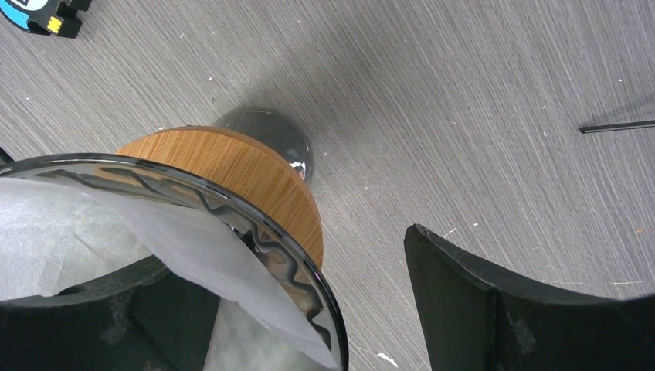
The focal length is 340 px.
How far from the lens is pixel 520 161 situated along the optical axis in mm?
276

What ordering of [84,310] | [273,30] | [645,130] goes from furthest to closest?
[645,130]
[273,30]
[84,310]

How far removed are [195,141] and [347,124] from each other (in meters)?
0.159

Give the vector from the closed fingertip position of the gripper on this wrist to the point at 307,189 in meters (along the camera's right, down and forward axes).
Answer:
(-0.004, -0.018, -0.012)

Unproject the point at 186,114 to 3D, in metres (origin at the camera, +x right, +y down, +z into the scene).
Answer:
(-0.106, -0.059, 0.259)

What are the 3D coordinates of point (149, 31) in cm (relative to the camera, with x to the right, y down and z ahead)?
(-12.6, -11.5, 23.9)

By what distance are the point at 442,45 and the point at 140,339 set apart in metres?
0.256

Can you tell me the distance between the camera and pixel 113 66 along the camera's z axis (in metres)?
0.247

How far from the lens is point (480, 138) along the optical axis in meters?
0.269

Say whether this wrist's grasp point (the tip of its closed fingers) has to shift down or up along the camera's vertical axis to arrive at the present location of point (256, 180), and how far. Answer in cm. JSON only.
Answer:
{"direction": "up", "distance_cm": 2.2}

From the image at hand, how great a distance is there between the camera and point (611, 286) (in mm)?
317

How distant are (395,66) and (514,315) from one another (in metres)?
0.219

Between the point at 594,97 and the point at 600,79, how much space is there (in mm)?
13

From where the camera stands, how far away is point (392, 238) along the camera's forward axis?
0.297 m

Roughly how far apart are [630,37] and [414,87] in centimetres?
16.2

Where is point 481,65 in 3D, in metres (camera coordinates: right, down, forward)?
(0.120, -0.094, 0.251)

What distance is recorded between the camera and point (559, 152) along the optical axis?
27.4cm

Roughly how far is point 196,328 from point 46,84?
252 millimetres

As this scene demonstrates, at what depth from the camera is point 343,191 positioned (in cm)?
28.2

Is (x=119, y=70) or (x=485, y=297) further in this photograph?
(x=119, y=70)

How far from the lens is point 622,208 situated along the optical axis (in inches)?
11.43

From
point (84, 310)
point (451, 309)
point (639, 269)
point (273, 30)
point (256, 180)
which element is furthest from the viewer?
point (639, 269)

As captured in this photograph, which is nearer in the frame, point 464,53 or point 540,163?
point 464,53

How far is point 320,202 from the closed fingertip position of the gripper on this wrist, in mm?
135

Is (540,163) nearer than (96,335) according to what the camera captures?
No

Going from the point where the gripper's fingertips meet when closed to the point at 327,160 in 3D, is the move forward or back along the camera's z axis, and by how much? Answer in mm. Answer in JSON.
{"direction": "forward", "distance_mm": 123}

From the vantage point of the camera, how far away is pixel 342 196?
283mm
